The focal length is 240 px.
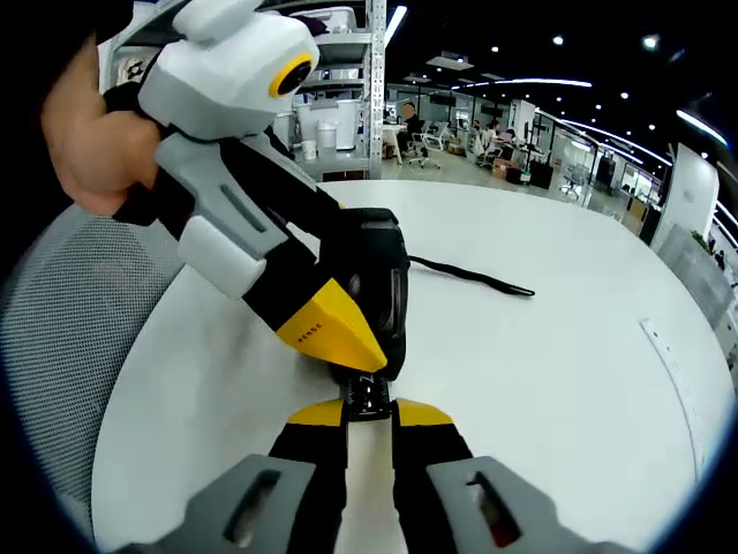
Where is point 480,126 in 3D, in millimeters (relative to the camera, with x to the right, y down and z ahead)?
(2564, -3760, 4513)

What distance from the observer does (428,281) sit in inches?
8.76

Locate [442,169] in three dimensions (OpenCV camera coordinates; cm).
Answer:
(123.9, -205.0, 388.0)

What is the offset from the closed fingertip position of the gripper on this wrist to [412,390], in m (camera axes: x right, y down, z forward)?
(0.020, 0.003, 0.014)

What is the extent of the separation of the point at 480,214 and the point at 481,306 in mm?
225

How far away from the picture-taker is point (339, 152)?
39.25 inches

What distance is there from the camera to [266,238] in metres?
0.08

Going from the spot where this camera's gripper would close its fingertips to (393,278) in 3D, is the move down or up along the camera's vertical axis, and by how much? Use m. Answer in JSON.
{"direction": "up", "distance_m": 0.064}

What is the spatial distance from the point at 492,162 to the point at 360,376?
527.3 centimetres

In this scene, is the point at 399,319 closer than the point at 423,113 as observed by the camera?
Yes

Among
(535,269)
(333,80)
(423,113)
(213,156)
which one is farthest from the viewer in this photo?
(423,113)

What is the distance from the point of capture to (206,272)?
0.07 m

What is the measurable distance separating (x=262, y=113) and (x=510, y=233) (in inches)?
13.39

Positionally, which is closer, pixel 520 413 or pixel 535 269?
pixel 520 413

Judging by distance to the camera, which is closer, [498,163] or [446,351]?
[446,351]

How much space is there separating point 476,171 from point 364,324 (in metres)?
4.89

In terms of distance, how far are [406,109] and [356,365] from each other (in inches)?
212.83

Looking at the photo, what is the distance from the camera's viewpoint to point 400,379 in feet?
0.48

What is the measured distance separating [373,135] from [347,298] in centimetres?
91.7

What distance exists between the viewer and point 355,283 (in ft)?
0.37

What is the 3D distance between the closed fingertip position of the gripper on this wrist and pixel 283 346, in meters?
0.08

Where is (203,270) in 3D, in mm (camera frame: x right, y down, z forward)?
(-55, -5, 66)

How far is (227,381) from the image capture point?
0.445ft

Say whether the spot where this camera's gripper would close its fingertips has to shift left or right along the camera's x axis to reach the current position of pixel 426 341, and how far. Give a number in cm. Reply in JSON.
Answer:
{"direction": "right", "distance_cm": 3.4}

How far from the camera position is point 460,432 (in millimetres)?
116

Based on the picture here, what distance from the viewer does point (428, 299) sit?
0.667 ft

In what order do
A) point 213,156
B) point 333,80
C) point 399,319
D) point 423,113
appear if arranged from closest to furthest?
1. point 213,156
2. point 399,319
3. point 333,80
4. point 423,113
